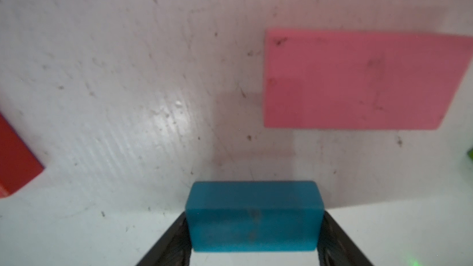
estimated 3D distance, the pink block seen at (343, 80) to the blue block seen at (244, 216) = 3 in
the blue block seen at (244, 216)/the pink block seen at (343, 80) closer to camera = The pink block
